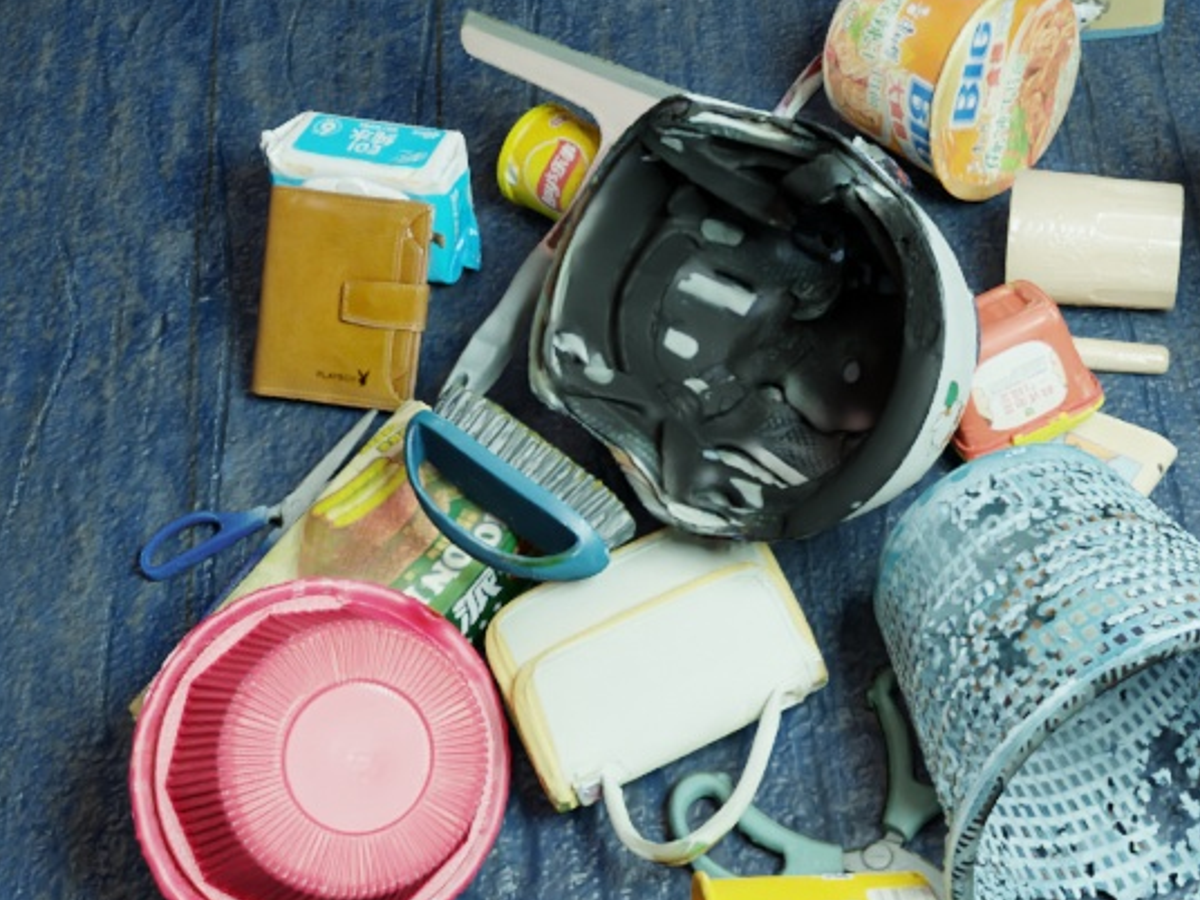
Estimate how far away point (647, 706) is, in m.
1.05
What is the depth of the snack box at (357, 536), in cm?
113.6
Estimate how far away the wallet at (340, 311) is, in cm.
126.2
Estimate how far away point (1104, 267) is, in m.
1.22
